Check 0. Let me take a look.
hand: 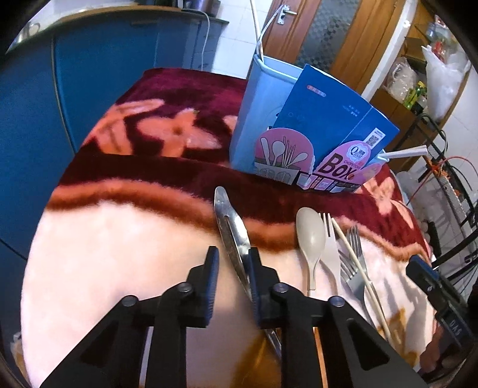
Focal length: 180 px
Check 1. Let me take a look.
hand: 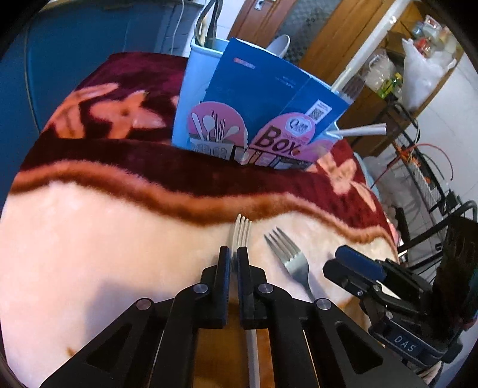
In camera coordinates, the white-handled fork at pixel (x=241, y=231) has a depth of 0.149 m.
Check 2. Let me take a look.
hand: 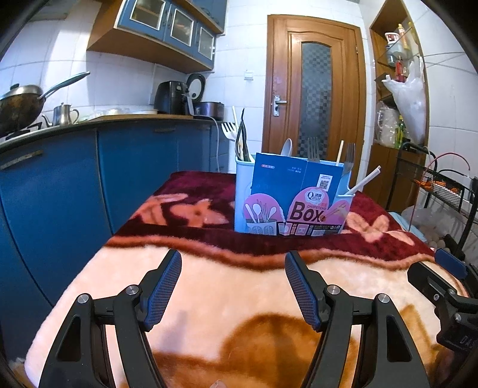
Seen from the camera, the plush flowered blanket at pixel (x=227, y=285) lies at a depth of 0.173 m.
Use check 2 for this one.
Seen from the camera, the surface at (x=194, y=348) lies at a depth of 0.108 m.
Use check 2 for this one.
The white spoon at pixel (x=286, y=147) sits 0.261 m from the camera.
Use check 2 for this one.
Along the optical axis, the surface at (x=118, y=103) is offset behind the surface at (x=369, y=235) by 0.646 m.
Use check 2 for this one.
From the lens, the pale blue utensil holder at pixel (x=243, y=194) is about 0.249 m away.
